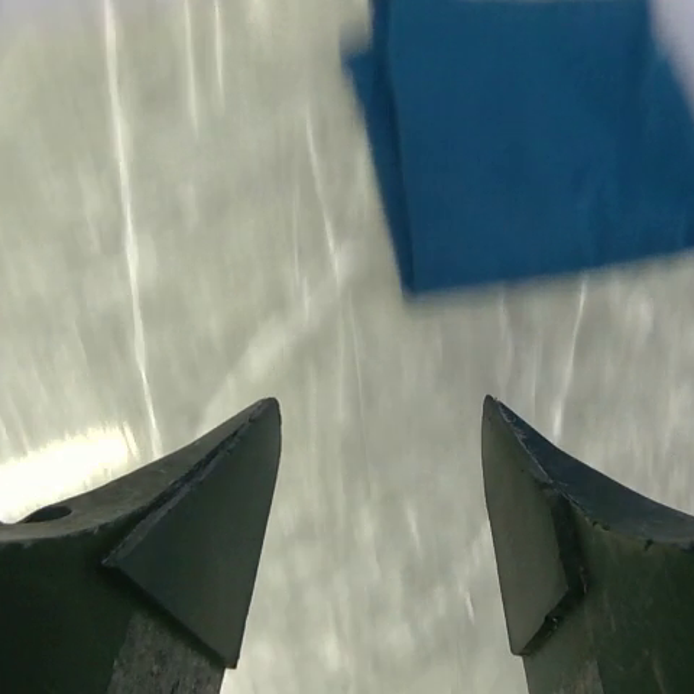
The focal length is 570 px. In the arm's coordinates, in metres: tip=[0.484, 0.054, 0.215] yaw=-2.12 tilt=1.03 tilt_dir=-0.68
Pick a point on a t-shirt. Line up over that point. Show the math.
T-shirt: at (540, 138)
Spot straight below the gripper: (321, 421)
Gap right in the image ≈ 0.139 m
Gap up in the image ≈ 0.188 m
Image right, in the arm's axes = (cos(yaw), sin(yaw)) = (cos(-2.12), sin(-2.12)) = (-0.522, -0.853)
Image up, in the arm's axes = (-sin(yaw), cos(yaw)) = (0.853, -0.522)
Move = gap right × image right + gap up × image up = 0.139 × (-0.522, -0.853) + 0.188 × (0.853, -0.522) = (0.088, -0.217) m
Target = tip + move = (0.484, 0.054) + (0.088, -0.217) = (0.572, -0.163) m
Distance to move = √(0.088² + (-0.217)²) = 0.234 m
Lined up already (within 0.02 m)? 0.234 ≥ 0.02, so no
